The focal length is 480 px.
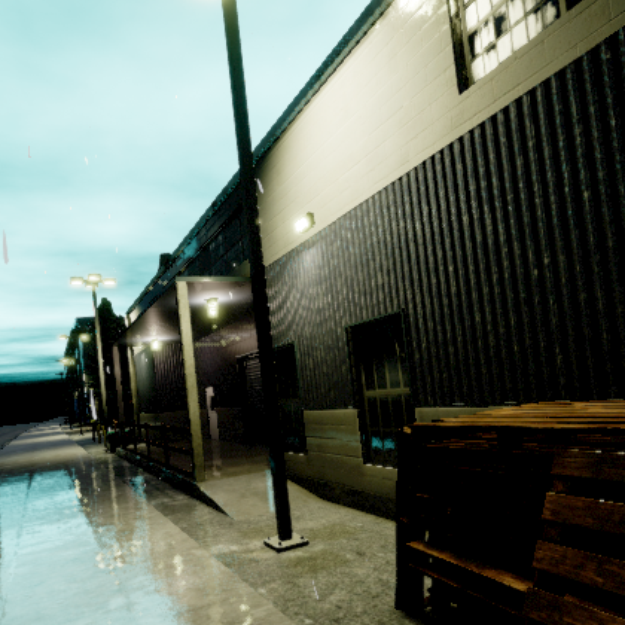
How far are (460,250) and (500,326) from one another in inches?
46.6

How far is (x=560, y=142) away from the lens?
555cm

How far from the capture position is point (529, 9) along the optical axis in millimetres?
6091

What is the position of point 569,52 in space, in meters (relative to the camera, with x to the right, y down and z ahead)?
(2.58, -2.59, 5.51)

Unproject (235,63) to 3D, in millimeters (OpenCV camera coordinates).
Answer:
(-1257, -3871, 8018)

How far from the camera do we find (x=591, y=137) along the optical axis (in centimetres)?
527

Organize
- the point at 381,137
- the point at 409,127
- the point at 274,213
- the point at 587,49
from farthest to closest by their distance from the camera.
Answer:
the point at 274,213, the point at 381,137, the point at 409,127, the point at 587,49

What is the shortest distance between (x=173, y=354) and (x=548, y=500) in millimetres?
22102

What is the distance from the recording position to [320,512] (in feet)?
28.3

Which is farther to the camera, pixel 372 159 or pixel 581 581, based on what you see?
pixel 372 159

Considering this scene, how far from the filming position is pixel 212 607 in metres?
4.44

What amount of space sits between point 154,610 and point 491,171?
6323 millimetres

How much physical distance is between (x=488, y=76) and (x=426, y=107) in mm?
1028

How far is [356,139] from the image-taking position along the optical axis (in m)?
8.60

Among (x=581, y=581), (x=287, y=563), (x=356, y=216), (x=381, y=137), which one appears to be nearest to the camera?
(x=581, y=581)

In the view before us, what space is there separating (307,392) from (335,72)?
237 inches

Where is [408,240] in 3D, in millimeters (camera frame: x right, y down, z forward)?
(1399, -1028, 7494)

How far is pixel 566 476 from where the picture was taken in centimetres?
307

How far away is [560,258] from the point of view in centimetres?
549

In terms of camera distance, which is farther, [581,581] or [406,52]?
[406,52]

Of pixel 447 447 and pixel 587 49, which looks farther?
pixel 587 49

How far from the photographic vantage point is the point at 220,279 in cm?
1207

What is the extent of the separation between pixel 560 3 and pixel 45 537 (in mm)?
10350
